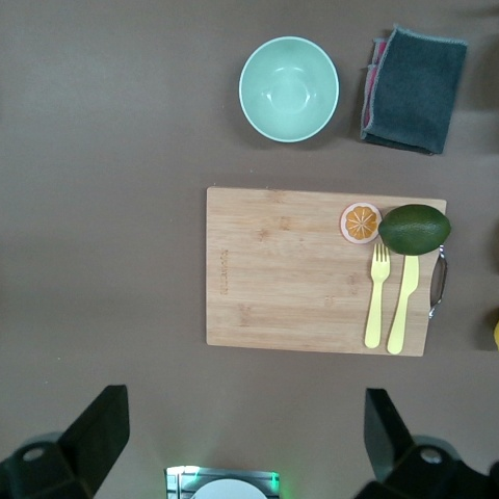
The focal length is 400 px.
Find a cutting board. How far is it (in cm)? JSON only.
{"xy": [289, 285], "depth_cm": 58.2}
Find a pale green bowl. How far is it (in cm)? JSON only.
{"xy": [289, 82], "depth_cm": 51.2}
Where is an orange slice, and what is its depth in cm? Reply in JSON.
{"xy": [361, 218], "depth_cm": 55.0}
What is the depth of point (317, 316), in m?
0.592
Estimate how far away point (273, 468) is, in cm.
67.7
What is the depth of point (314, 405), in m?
0.644
